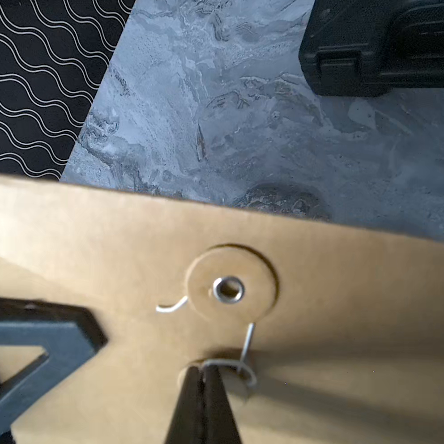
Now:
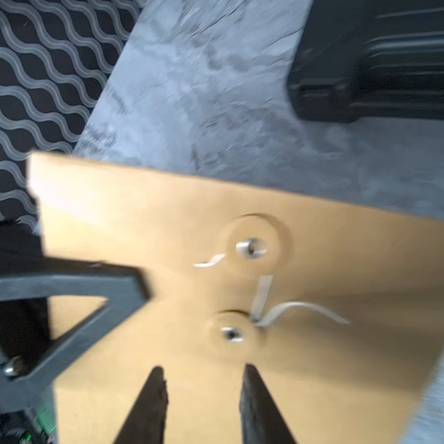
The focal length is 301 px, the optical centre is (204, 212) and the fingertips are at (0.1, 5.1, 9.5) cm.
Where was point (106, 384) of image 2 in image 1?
[69, 429]
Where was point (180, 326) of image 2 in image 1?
[147, 374]
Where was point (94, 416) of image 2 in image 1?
out of view
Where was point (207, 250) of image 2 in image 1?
[170, 290]
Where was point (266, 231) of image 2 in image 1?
[246, 266]
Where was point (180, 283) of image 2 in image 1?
[141, 327]
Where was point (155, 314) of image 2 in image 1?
[115, 360]
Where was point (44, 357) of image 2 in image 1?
out of view
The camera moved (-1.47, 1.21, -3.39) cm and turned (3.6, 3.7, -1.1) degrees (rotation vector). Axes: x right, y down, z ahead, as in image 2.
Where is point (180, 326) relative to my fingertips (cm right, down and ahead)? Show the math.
Match in image 1: (147, 374)
Lens distortion: small
With the camera's turn undone = (147, 374) rotated by (-3.6, -3.7, 1.1) degrees = (121, 401)
Parallax in y = 401 - 326 = 75 px
Pixels from centre = 401 - 212 = 189 px
Depth = (focal length * move down - pixels from centre * move ahead) / parallax = (301 * 1.21 - 189 * (-3.39)) / 75 = (364.21 - (-640.71)) / 75 = 1004.92 / 75 = 13.4 cm
Right of the camera ≈ -1.1 cm
Down from the camera ≈ 4.7 cm
Offset = (right, down, depth) - fingertips = (-1.1, 4.7, 13.4) - (0.1, 5.1, 9.5) = (-1.2, -0.4, 3.9) cm
Between the fingers? no
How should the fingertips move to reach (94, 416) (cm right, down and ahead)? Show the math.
Match in image 1: out of view, so can't triangulate
Depth ≈ 14.9 cm
Right of the camera ≈ -5.4 cm
Down from the camera ≈ 9.4 cm
Offset = (right, down, depth) - fingertips = (-5.4, 9.4, 14.9) - (0.1, 5.1, 9.5) = (-5.5, 4.3, 5.4) cm
Between the fingers? no
